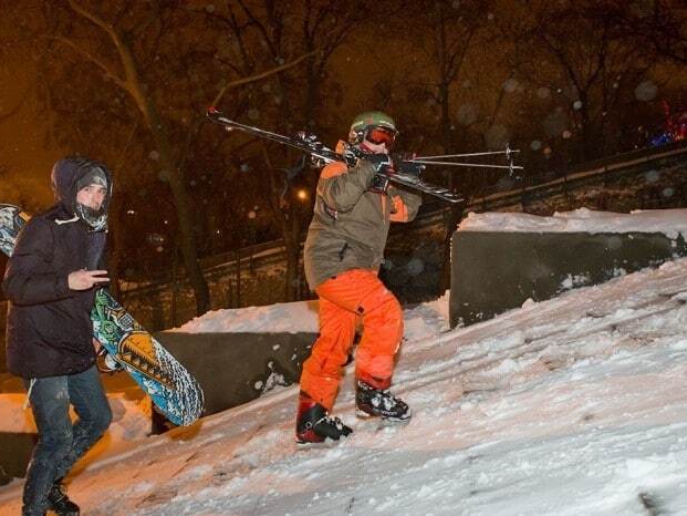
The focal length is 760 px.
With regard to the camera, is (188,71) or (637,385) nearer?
(637,385)

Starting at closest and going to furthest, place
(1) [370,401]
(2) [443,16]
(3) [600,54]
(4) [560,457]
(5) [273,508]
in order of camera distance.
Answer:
(4) [560,457] < (5) [273,508] < (1) [370,401] < (2) [443,16] < (3) [600,54]

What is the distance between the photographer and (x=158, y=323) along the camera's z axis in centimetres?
2617

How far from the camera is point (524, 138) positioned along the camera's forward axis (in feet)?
114

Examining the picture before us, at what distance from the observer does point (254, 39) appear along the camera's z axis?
20928 millimetres

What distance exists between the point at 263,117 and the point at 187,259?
6300 mm

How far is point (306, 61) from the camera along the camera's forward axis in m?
20.9

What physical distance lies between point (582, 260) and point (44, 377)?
5226mm

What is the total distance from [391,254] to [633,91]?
12681 millimetres

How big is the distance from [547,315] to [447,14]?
15.3 m

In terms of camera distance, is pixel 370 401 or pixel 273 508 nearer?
pixel 273 508

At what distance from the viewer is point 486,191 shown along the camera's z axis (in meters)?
29.9

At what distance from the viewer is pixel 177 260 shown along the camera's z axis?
95.9ft

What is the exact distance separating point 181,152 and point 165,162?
2328mm

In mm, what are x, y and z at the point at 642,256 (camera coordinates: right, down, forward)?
(2822, -16, 7258)

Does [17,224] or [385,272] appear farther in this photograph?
[385,272]

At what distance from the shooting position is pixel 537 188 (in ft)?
94.8

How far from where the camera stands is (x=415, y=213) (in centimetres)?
507

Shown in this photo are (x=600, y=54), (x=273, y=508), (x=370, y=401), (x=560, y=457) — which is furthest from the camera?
(x=600, y=54)

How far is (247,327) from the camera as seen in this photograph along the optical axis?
7556mm

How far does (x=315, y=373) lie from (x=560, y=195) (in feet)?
83.8

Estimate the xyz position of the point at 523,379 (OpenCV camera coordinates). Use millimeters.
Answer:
(1109, 745, 4715)

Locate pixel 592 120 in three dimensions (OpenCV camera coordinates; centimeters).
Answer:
(1080, -598, 3331)
